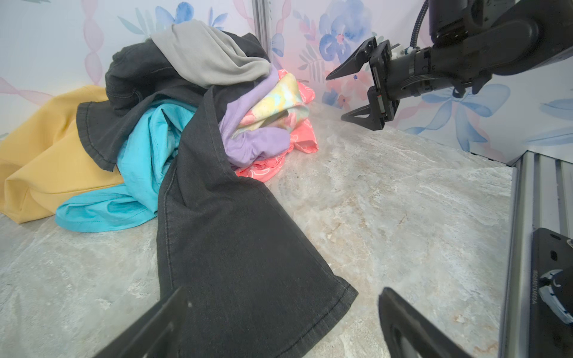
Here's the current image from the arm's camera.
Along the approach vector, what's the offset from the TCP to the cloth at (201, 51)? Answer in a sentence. The approach depth from the fingertips to the cloth at (201, 51) is about 30.8 cm.
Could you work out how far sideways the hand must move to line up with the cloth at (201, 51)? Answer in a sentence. The side offset from the fingertips to the cloth at (201, 51) works out to 12.2 cm to the left.
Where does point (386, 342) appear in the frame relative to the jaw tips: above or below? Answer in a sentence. Point (386, 342) appears below the jaw tips in the frame.
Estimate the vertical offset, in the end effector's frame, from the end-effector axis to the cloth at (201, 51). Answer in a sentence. The up/down offset of the cloth at (201, 51) from the tool axis, in the end effector's frame, is 11.9 cm up.
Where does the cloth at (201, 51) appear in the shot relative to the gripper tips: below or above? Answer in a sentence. The cloth at (201, 51) appears above the gripper tips in the shot.
